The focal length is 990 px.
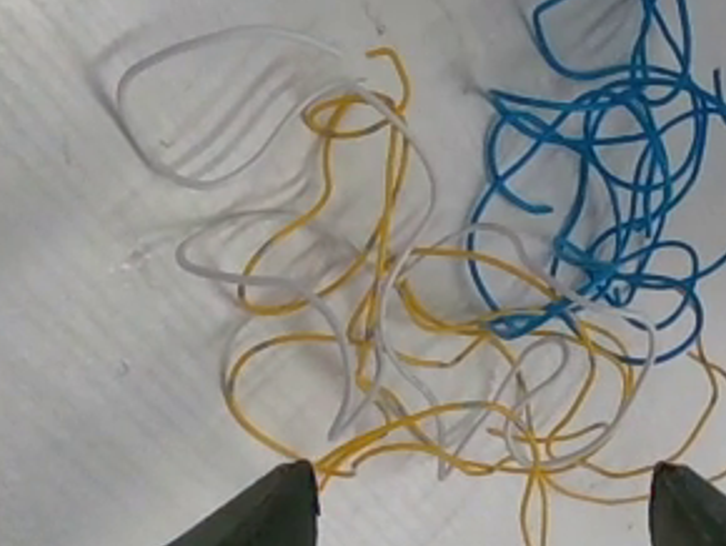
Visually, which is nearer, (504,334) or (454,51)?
(454,51)

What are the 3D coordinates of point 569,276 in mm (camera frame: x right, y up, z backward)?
(61, -1, -287)

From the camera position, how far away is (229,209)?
225 mm

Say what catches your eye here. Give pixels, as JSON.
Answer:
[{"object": "yellow wires", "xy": [411, 344]}, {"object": "blue wires", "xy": [624, 169]}]

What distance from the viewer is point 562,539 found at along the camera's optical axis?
0.307 metres

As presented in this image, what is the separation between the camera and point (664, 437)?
0.327 meters

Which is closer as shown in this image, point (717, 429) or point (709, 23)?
point (709, 23)

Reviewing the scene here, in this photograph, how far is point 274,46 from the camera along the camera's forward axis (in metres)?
0.224

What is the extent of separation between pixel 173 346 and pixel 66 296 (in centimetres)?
2.6

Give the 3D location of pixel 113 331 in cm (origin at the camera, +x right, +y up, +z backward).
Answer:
(-5.2, -1.3, -21.6)

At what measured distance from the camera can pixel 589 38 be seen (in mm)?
274

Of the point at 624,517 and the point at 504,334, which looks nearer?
the point at 504,334

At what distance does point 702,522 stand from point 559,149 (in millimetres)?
178

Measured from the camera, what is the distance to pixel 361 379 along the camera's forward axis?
25.3cm

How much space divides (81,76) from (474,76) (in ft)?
0.321

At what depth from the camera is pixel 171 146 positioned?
0.216 m

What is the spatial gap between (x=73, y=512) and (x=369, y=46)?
4.89 inches

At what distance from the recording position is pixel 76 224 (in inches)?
8.20
